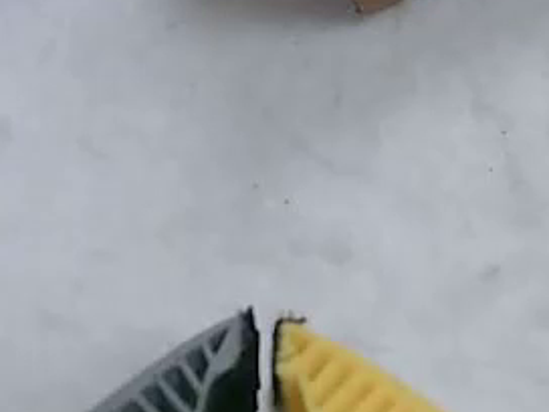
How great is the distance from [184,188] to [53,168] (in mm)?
34

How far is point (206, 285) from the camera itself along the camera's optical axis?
0.595 ft

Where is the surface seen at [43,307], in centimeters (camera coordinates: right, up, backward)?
(-4.8, -2.1, -19.4)

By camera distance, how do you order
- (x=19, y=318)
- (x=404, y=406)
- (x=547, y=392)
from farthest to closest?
1. (x=19, y=318)
2. (x=547, y=392)
3. (x=404, y=406)

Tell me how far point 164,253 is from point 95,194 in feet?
0.076

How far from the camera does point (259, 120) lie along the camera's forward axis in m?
0.191

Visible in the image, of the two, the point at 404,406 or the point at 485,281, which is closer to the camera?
the point at 404,406

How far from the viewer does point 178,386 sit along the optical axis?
4.76 inches

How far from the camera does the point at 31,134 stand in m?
0.211

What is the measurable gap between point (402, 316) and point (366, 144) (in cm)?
3.6

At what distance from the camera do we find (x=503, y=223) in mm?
164

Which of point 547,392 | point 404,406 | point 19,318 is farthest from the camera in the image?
point 19,318

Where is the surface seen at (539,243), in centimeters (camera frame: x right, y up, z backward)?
(4.7, -0.7, -16.1)

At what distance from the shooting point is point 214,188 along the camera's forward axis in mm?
189

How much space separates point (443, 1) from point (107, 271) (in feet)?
0.292

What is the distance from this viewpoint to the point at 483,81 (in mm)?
176

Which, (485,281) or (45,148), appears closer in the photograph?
(485,281)

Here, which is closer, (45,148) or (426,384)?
(426,384)

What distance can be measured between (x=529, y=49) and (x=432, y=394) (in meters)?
0.069

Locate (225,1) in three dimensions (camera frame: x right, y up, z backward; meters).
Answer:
(-0.011, 0.046, -0.205)

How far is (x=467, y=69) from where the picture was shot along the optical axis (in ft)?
0.583

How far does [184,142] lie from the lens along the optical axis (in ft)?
0.642

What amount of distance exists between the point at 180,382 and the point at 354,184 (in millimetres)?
69
